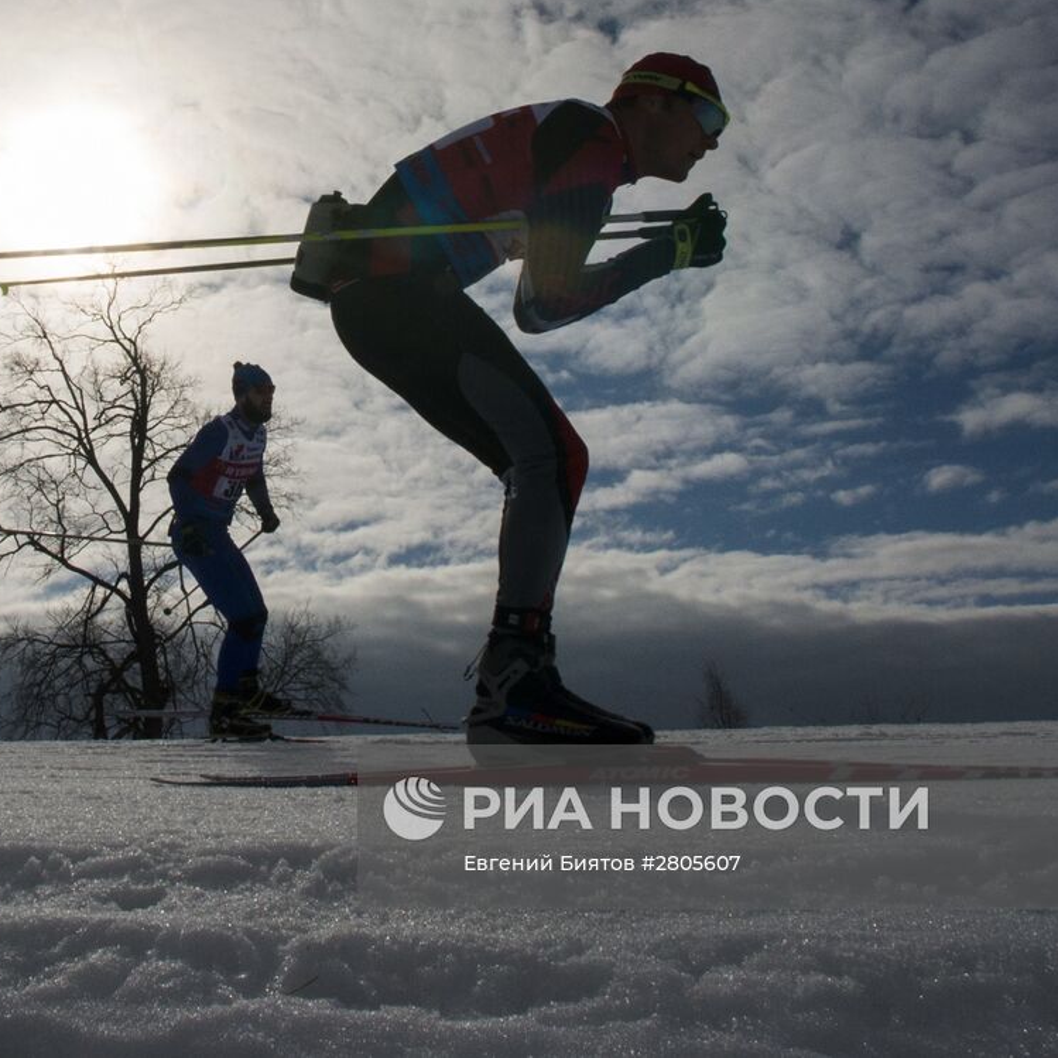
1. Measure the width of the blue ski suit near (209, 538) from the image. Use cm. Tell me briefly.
In reality, the blue ski suit near (209, 538) is 39cm wide.
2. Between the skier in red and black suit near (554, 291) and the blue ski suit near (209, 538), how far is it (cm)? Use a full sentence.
In the real scene, the blue ski suit near (209, 538) and the skier in red and black suit near (554, 291) are separated by 265cm, point to point.
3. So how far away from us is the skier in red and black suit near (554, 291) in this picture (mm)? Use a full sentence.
The depth of the skier in red and black suit near (554, 291) is 2383mm.
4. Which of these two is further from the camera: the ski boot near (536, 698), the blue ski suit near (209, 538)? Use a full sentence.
Comparing the ski boot near (536, 698) with the blue ski suit near (209, 538), the object at greater depth is the blue ski suit.
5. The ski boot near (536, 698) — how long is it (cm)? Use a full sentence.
The physical length of the ski boot near (536, 698) comes to roughly 32cm.
